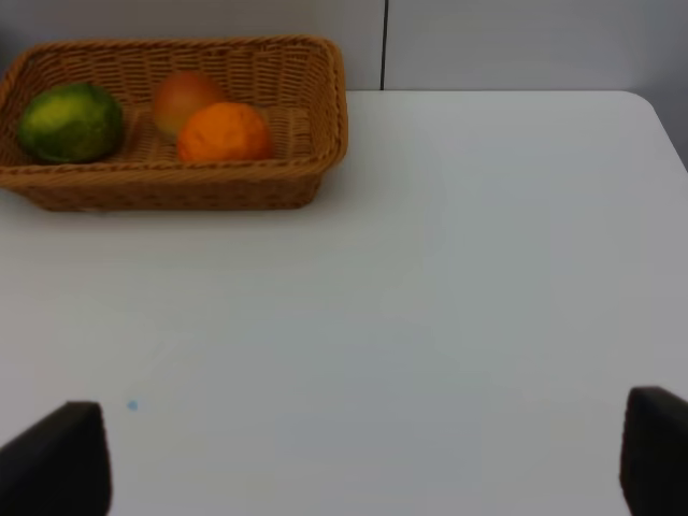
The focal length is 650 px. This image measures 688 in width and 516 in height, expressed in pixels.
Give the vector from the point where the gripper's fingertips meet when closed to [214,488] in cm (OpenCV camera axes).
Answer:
(-8.1, 10.3, 26.6)

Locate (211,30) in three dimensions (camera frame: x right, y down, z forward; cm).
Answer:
(-12.2, -21.5, 60.6)

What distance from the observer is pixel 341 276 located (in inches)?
19.51

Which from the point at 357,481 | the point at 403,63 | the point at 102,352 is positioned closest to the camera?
the point at 357,481

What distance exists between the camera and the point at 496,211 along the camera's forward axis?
0.54 m

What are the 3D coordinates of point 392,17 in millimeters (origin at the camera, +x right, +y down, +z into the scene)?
(45, -223, 595)

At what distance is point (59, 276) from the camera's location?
1.633 feet

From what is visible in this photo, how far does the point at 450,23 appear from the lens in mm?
599

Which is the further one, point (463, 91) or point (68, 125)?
point (463, 91)

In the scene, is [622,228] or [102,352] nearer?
[102,352]

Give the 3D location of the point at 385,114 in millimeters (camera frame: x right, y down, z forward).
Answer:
(41, -145, 635)

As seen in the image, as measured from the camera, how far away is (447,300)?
47.8 cm

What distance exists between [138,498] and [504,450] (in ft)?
0.72

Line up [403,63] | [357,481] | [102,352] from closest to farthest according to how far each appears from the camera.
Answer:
[357,481]
[102,352]
[403,63]

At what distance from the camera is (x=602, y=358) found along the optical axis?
0.44 meters

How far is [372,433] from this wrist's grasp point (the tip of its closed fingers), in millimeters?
298

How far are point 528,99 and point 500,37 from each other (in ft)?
0.24

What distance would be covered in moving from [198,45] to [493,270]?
333 millimetres

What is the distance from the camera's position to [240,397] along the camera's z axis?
0.43 meters

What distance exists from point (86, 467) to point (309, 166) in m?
0.39

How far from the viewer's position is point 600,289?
484 millimetres

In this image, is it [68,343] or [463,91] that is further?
[463,91]

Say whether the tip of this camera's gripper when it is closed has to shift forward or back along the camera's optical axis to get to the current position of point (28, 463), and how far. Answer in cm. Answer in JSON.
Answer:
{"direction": "back", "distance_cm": 2.6}

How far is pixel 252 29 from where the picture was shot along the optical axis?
604 mm

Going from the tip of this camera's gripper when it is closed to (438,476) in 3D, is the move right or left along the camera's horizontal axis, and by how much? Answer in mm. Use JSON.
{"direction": "right", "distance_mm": 52}

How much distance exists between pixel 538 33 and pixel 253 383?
0.42m

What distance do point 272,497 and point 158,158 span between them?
313 millimetres
